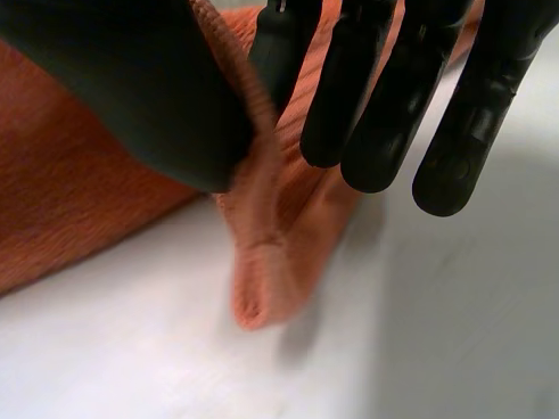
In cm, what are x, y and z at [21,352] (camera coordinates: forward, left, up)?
(12.5, 7.0, -3.9)

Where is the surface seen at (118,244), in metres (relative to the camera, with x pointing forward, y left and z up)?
(0.152, 0.053, -0.012)

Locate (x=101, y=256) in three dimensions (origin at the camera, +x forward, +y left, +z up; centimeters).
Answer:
(15.1, 5.8, -1.5)

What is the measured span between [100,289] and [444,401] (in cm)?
10.3

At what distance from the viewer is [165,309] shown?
126mm

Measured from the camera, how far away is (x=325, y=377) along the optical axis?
0.315 ft

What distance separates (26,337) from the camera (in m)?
0.130

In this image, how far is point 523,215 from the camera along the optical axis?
0.405 ft

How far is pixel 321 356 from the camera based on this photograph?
0.100m

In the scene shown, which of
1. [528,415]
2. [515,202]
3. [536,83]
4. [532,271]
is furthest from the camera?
[536,83]

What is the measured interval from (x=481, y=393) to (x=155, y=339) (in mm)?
78

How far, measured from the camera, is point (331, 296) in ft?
0.376

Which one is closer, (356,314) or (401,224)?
(356,314)

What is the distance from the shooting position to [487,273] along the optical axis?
0.109 meters

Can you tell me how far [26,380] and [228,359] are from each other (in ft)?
0.176

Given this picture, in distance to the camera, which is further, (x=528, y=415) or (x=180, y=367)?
(x=180, y=367)

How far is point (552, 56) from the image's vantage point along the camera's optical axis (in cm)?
21.9

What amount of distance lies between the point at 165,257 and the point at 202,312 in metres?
0.031

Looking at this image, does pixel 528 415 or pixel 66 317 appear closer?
pixel 528 415

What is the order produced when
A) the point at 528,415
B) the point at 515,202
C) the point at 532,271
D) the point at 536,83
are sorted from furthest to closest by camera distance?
1. the point at 536,83
2. the point at 515,202
3. the point at 532,271
4. the point at 528,415

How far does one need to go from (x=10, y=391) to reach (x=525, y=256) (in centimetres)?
13.4

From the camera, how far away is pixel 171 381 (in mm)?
104
